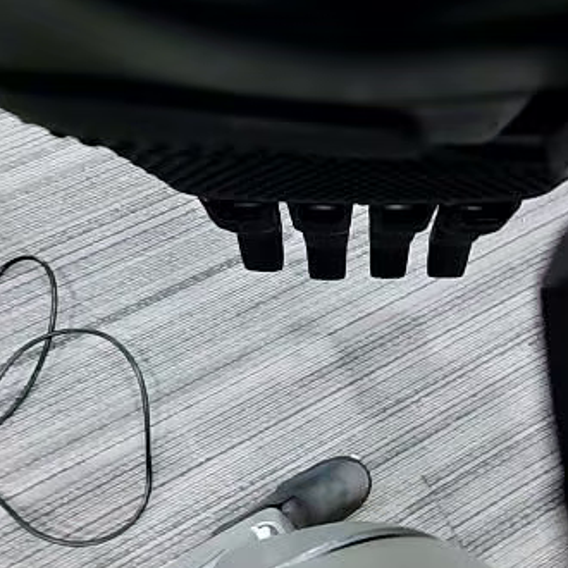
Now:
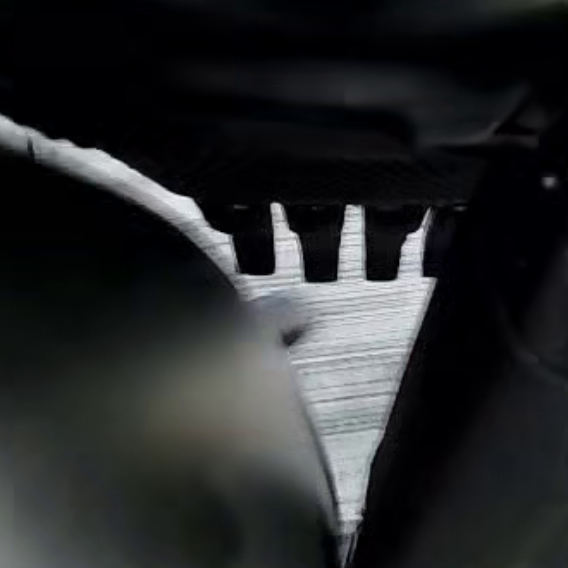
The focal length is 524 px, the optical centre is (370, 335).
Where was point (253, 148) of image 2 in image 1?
on the gripper
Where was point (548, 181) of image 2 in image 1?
on the gripper
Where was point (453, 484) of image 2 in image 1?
on the gripper
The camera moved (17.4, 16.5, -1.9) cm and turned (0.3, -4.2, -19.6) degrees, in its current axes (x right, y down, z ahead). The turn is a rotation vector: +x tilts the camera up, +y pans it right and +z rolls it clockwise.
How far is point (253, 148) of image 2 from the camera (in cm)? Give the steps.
Same point in image 1: it moves with the camera, so can't triangulate
Depth by eye ≈ 7.1 cm
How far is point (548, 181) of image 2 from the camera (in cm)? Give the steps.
Same point in image 1: it moves with the camera, so can't triangulate
Depth by eye ≈ 5.5 cm
